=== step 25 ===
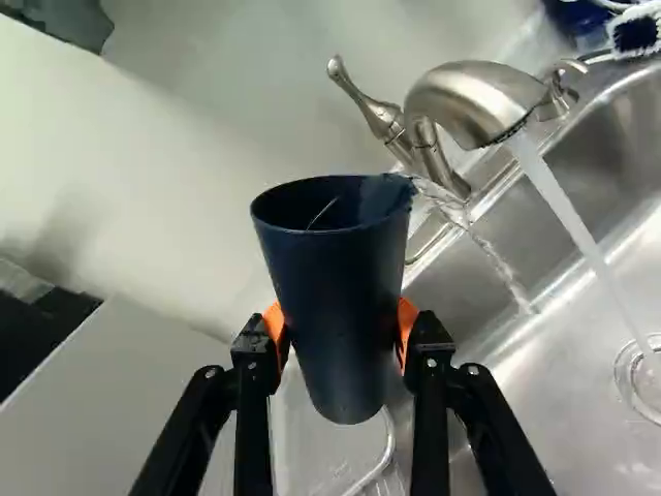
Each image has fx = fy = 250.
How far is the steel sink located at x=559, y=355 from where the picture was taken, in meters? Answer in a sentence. The camera is separated from the steel sink located at x=559, y=355 by 0.341 m.
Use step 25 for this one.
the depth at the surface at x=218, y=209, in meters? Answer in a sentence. The camera depth at the surface at x=218, y=209 is 0.437 m.
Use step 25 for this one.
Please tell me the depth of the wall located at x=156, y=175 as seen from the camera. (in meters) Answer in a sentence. From the lens, the wall located at x=156, y=175 is about 0.400 m away.
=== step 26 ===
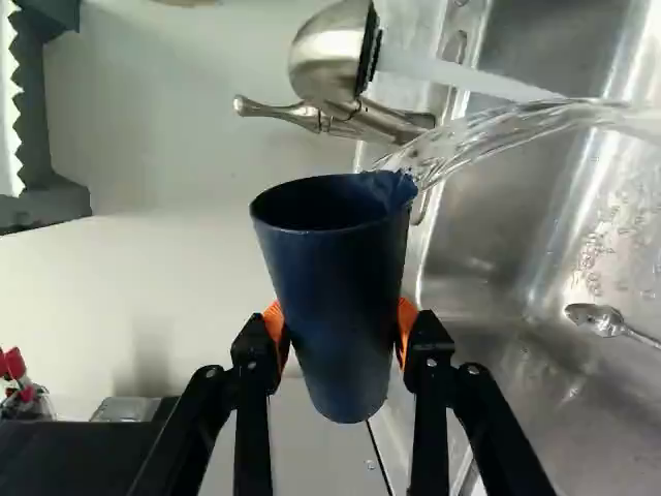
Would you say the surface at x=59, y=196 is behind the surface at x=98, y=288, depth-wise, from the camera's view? Nope.
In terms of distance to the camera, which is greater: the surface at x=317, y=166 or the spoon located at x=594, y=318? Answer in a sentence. Of the surface at x=317, y=166 and the spoon located at x=594, y=318, the camera is farther from the surface at x=317, y=166.
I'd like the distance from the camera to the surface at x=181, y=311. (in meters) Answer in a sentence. Looking through the camera, the surface at x=181, y=311 is about 0.486 m away.
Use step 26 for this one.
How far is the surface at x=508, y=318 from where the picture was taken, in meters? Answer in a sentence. Relative to the camera, the surface at x=508, y=318 sits at a depth of 0.364 m.
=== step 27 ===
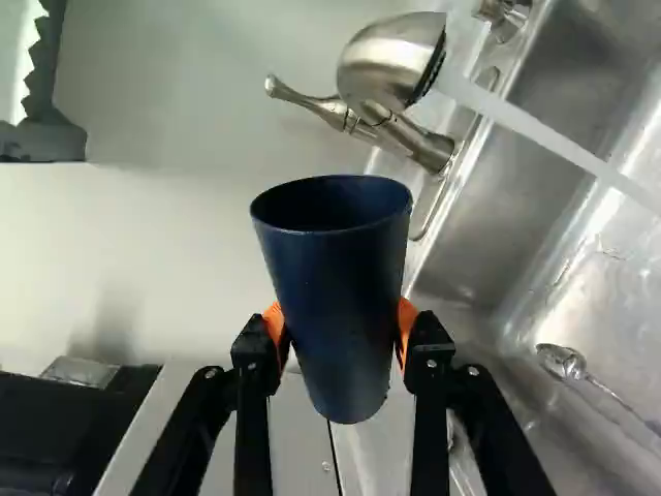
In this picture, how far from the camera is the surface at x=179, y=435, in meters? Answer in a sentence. Seen from the camera, the surface at x=179, y=435 lies at a depth of 0.093 m.
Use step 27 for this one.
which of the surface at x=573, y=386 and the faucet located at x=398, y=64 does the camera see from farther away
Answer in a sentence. For the surface at x=573, y=386 versus the faucet located at x=398, y=64, the deeper object is the surface at x=573, y=386.
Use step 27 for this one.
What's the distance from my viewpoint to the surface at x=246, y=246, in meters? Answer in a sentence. From the lens, the surface at x=246, y=246 is about 0.468 m away.
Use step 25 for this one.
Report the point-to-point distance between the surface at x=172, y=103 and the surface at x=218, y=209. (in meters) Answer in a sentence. The distance from the surface at x=172, y=103 to the surface at x=218, y=209 is 0.165 m.
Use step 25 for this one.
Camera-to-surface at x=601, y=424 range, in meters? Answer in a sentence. Looking through the camera, the surface at x=601, y=424 is about 0.269 m away.
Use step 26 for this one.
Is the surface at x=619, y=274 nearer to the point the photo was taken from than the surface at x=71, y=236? Yep.
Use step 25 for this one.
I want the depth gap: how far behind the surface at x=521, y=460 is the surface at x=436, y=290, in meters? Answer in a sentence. Along the depth axis, the surface at x=436, y=290 lies beyond the surface at x=521, y=460 by 0.307 m.
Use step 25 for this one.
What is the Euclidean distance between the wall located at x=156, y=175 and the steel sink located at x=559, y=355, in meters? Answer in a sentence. The distance of the wall located at x=156, y=175 from the steel sink located at x=559, y=355 is about 0.668 m.
